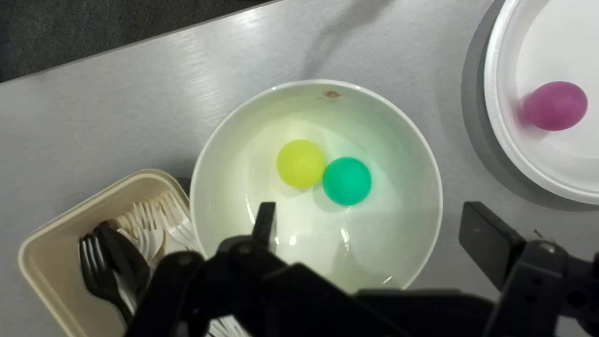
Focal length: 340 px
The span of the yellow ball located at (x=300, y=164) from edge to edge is 4 cm.
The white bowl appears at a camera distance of 27 cm.
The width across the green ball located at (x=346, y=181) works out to 4 cm.
